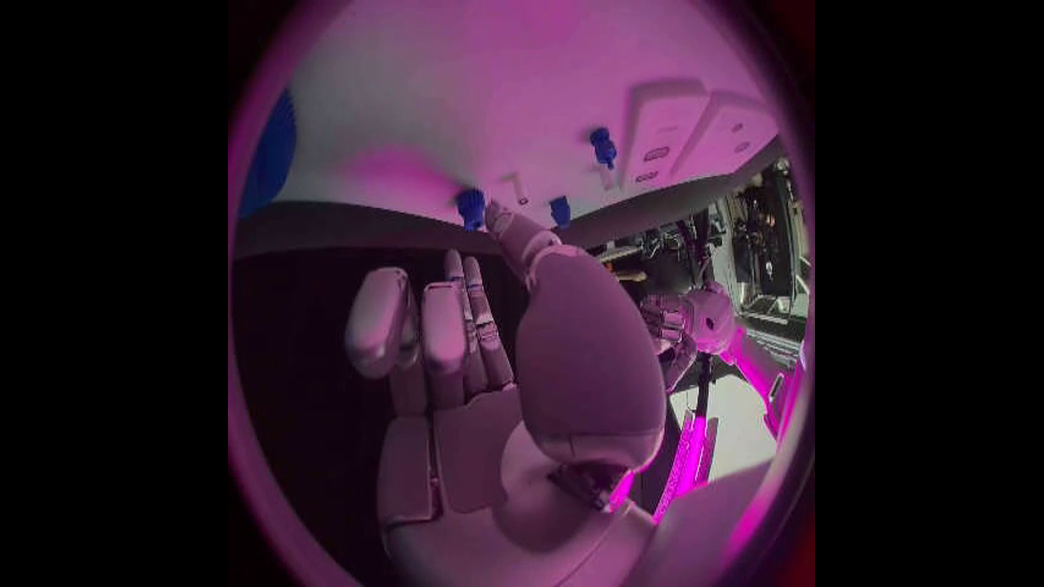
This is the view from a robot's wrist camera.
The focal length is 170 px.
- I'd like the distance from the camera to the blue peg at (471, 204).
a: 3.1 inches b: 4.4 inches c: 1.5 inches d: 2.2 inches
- b
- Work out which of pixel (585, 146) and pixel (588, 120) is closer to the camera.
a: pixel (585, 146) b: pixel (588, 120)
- b
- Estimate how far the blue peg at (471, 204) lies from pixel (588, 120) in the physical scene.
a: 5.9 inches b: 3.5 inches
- b
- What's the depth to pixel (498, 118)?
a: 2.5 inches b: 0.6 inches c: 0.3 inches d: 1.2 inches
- a
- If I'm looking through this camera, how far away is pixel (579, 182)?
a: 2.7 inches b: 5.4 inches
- b
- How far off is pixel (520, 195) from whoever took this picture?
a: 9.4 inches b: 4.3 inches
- b
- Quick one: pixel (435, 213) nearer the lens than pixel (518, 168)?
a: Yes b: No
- b
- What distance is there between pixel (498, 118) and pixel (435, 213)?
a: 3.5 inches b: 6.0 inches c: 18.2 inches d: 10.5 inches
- a
